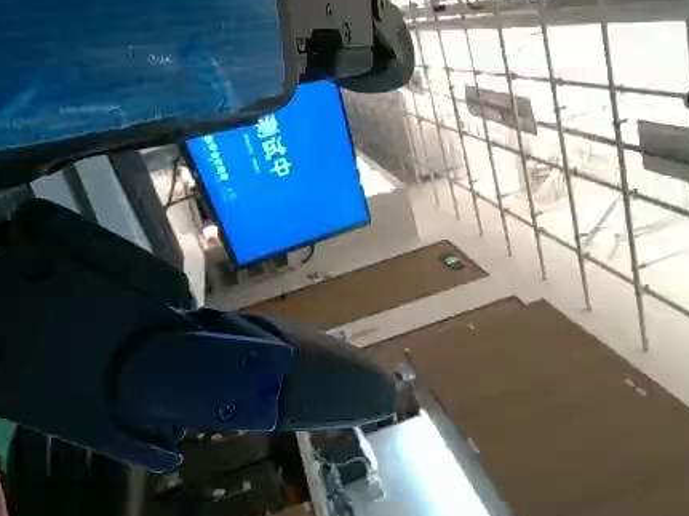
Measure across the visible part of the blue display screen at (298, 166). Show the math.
Actual size: about 34.0 cm
Opposite edges: (206, 201), (354, 146)
Size in pixels = sqrt((354 - 206)^2 + (201 - 146)^2) = 158 px
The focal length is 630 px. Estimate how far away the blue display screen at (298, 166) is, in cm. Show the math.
Depth = focal length * actual size / size in pixels = 630 * 34.0 / 158 = 135.6 cm
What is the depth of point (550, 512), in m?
2.261
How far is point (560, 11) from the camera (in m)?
3.282
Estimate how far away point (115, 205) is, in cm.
100.1
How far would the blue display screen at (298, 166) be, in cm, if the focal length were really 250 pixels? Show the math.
Depth = focal length * actual size / size in pixels = 250 * 34.0 / 158 = 53.8 cm
